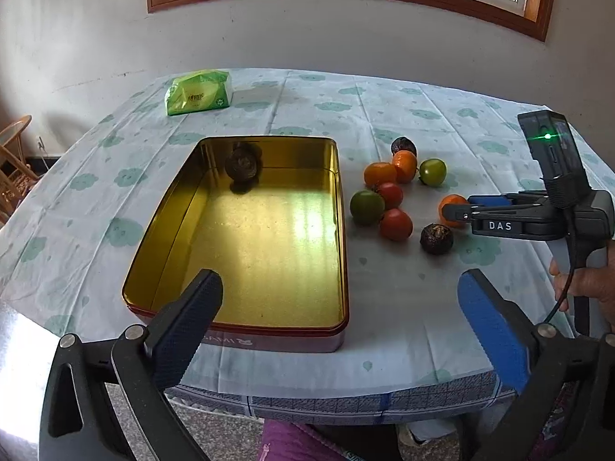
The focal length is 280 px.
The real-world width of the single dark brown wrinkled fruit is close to 4.2 centimetres.
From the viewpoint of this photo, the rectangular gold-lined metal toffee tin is 20.8 centimetres away.
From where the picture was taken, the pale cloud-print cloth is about 22.8 centimetres away.
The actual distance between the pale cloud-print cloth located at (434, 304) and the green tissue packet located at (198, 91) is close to 52.4 centimetres.
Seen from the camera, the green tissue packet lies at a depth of 46.9 centimetres.
